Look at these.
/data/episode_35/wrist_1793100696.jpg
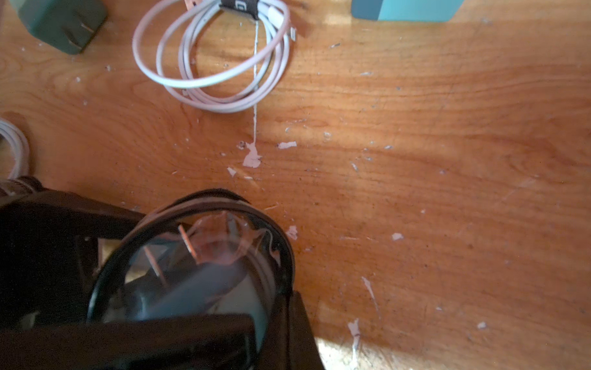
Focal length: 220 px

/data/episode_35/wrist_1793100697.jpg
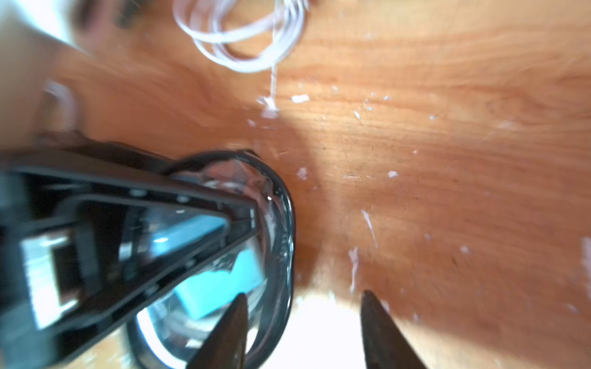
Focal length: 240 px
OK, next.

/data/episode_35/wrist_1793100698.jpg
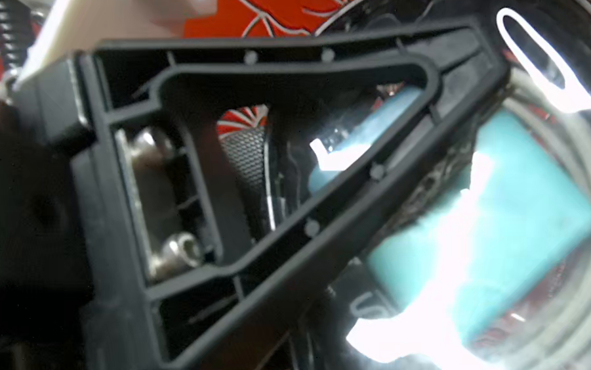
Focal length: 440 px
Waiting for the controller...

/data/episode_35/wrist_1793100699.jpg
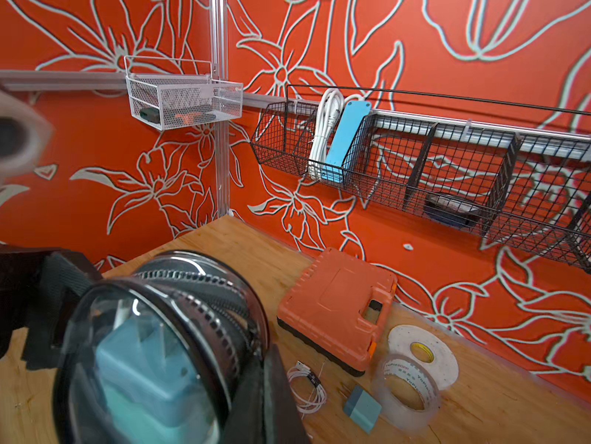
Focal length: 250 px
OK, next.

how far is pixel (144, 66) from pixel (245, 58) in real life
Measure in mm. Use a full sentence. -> The segment joining pixel (245, 58) and pixel (144, 66) has a length of 268 mm.
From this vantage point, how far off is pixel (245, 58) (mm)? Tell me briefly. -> Looking through the camera, pixel (245, 58) is about 681 mm away.
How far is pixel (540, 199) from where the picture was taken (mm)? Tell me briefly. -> Pixel (540, 199) sits 466 mm from the camera.
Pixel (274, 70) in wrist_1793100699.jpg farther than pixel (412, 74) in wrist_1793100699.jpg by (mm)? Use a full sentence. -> With pixel (412, 74) in wrist_1793100699.jpg set to zero depth, pixel (274, 70) in wrist_1793100699.jpg sits at 149 mm.
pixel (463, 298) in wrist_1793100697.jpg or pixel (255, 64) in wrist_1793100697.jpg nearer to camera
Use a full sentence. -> Looking at pixel (463, 298) in wrist_1793100697.jpg and pixel (255, 64) in wrist_1793100697.jpg, the camera sits closer to pixel (463, 298) in wrist_1793100697.jpg.
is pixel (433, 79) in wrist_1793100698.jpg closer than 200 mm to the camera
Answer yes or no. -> Yes
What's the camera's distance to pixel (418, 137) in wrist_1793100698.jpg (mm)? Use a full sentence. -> Pixel (418, 137) in wrist_1793100698.jpg has a depth from the camera of 86 mm.
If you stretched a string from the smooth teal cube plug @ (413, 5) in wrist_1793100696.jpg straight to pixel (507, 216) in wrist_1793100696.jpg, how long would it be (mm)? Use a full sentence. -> The actual distance between the smooth teal cube plug @ (413, 5) in wrist_1793100696.jpg and pixel (507, 216) in wrist_1793100696.jpg is close to 97 mm.
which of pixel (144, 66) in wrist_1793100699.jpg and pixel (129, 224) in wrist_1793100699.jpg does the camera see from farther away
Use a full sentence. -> Checking pixel (144, 66) in wrist_1793100699.jpg against pixel (129, 224) in wrist_1793100699.jpg, the farther from the camera turns out to be pixel (129, 224) in wrist_1793100699.jpg.
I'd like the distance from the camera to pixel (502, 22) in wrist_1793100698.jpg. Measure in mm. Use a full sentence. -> The range from the camera to pixel (502, 22) in wrist_1793100698.jpg is 90 mm.
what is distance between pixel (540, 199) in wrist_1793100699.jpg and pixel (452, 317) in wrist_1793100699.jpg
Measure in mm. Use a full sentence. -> The 3D distance between pixel (540, 199) in wrist_1793100699.jpg and pixel (452, 317) in wrist_1793100699.jpg comes to 292 mm.
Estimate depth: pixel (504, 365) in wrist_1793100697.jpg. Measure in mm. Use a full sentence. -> Looking through the camera, pixel (504, 365) in wrist_1793100697.jpg is about 114 mm away.
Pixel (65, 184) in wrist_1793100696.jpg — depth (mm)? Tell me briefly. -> The depth of pixel (65, 184) in wrist_1793100696.jpg is 149 mm.
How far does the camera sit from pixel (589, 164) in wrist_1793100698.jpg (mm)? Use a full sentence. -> Seen from the camera, pixel (589, 164) in wrist_1793100698.jpg lies at a depth of 78 mm.
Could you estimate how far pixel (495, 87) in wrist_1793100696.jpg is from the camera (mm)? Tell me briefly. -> The scene depth at pixel (495, 87) in wrist_1793100696.jpg is 103 mm.
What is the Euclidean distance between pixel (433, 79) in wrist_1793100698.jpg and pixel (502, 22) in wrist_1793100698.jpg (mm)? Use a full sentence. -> The direct distance between pixel (433, 79) in wrist_1793100698.jpg and pixel (502, 22) in wrist_1793100698.jpg works out to 21 mm.
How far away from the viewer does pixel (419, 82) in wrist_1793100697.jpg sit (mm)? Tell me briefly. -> The depth of pixel (419, 82) in wrist_1793100697.jpg is 129 mm.
